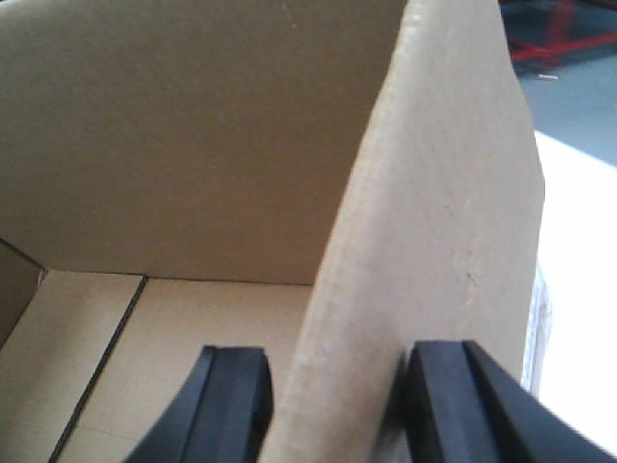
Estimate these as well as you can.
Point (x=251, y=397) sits 4 inches from the camera.
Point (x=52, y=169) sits 13 inches from the camera.
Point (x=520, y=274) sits 9 inches from the camera.
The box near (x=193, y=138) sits 11 inches from the camera.
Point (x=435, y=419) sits 3 inches from the camera.
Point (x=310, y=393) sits 3 inches from the camera.
